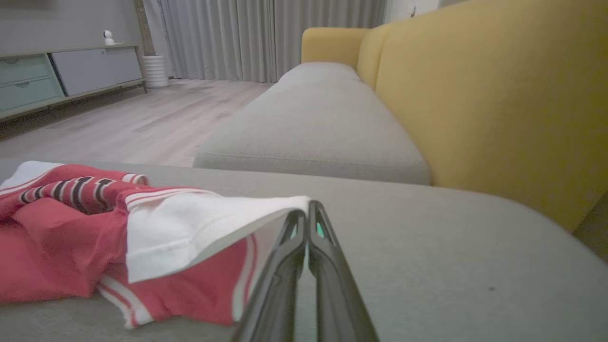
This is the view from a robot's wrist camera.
Estimate the distance from the camera to the spot at pixel <186, 124>. Answer in centimeters.
Answer:
171.7 cm
The spot at pixel <560, 134> or the spot at pixel <44, 93>, farther from camera?
Answer:
the spot at pixel <44, 93>
depth check: the spot at pixel <418, 79> beyond the spot at pixel <69, 215>? True or false?
Answer:
true
Determine whether the spot at pixel <113, 99> is located at a distance greater than 160 cm from the camera. True or false?
Answer:
true
What's the depth of the spot at pixel <325, 119> in this frame? Answer in centimeters.
Answer:
62.8 cm
